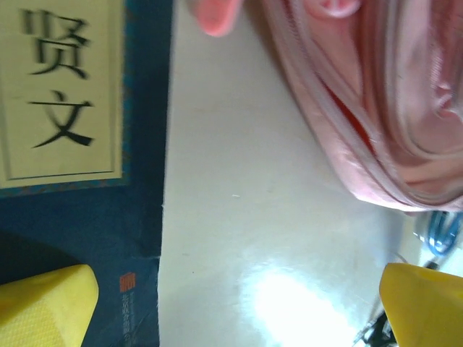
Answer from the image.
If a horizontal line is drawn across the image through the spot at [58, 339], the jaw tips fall above it.
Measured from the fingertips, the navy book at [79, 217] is 5.6 centimeters away.
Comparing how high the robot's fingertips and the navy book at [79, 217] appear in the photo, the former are lower.
